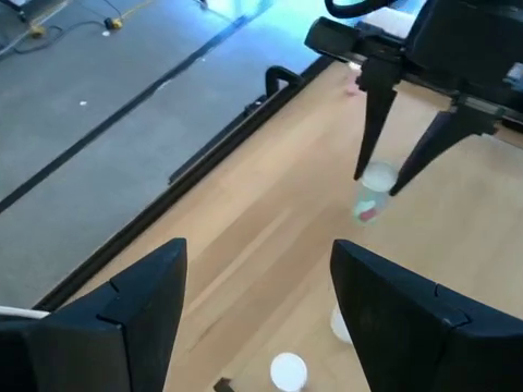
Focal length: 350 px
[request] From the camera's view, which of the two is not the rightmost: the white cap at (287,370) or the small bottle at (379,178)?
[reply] the white cap
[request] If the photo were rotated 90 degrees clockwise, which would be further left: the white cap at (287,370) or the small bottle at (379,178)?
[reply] the white cap
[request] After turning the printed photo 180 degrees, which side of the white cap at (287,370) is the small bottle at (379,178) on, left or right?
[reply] left
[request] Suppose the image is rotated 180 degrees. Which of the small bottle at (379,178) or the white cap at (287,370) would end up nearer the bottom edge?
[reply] the small bottle
